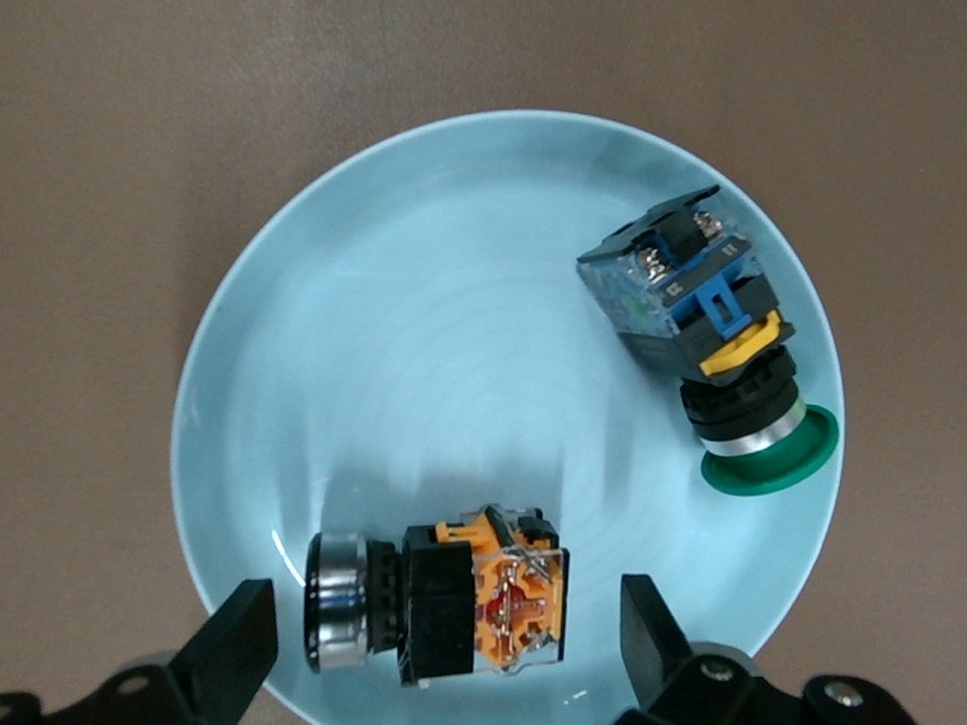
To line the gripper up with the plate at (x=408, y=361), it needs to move 1.2 centimetres left.
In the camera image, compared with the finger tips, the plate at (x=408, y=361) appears higher.
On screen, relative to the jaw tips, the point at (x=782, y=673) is lower.
